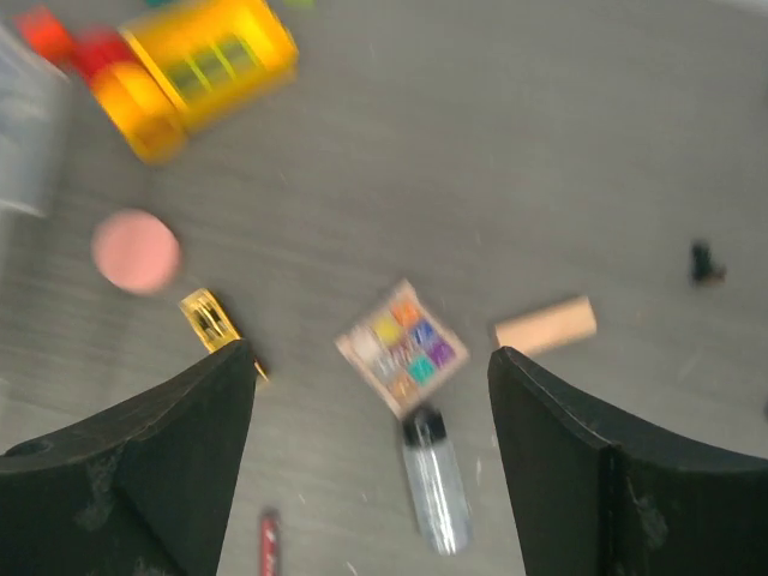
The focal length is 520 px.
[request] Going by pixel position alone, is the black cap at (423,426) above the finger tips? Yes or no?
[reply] No.
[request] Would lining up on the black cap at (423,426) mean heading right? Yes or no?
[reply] Yes.
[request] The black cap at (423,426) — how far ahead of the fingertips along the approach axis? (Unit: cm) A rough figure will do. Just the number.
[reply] 7
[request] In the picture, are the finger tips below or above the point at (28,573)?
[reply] Above.
